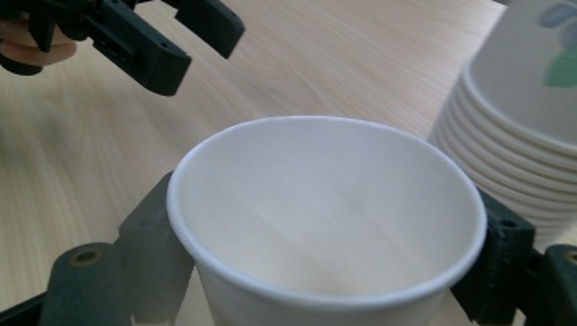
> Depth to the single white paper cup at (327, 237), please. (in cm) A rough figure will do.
10 cm, roughly.
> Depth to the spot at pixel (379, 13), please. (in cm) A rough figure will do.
42 cm, roughly.
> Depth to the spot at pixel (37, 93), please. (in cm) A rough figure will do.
29 cm, roughly.
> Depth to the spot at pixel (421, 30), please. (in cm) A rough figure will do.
39 cm, roughly.
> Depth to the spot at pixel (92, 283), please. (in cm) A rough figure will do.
6 cm, roughly.
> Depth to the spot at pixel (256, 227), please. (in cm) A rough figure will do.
9 cm, roughly.
